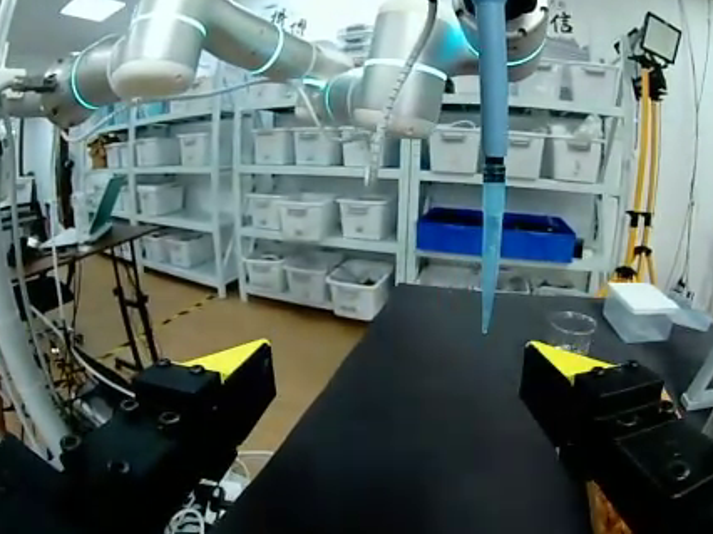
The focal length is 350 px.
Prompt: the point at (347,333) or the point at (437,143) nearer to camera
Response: The point at (437,143).

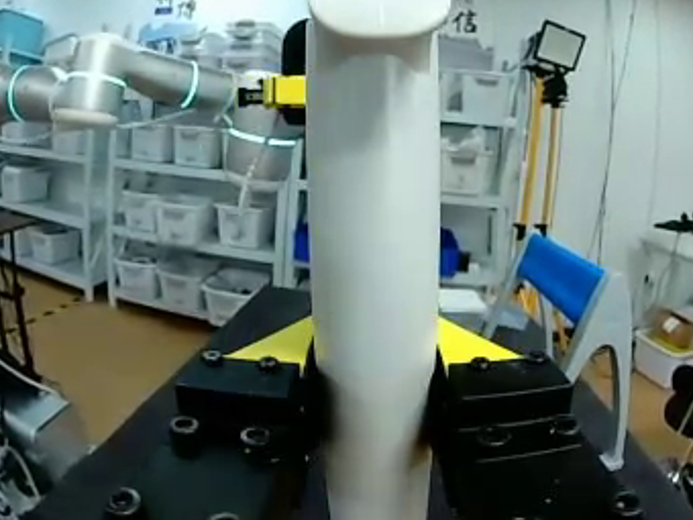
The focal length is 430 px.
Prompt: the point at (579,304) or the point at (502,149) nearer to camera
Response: The point at (579,304).

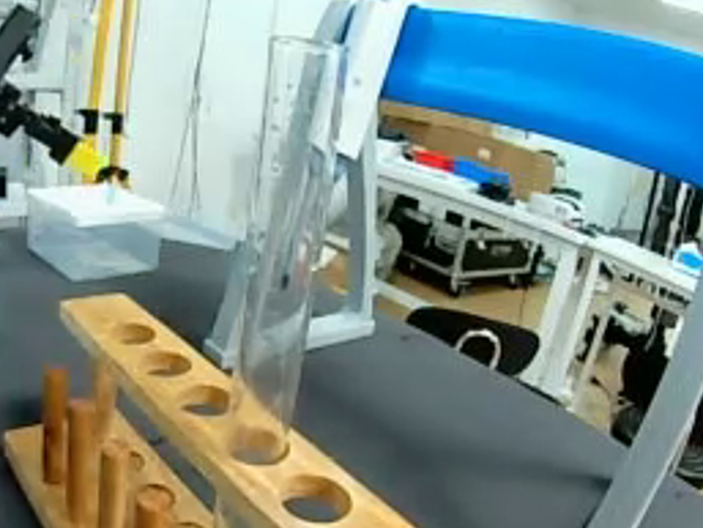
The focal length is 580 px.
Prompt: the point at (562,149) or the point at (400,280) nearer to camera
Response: The point at (400,280).

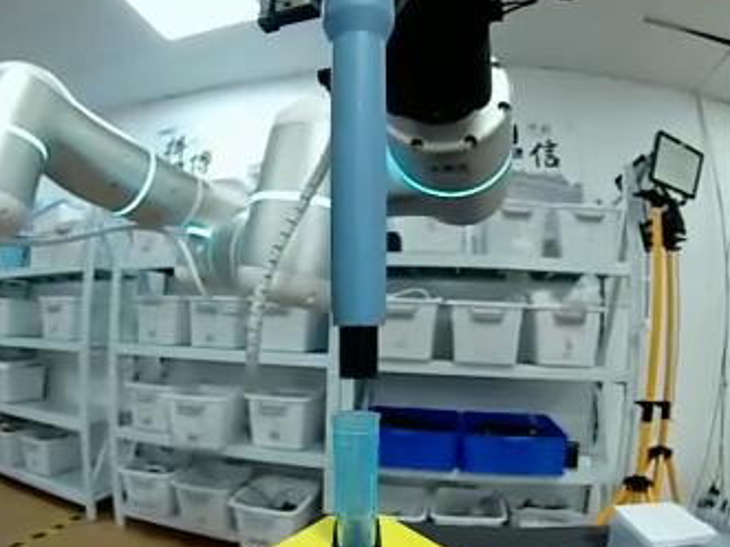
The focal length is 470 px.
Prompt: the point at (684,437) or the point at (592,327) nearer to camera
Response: The point at (592,327).

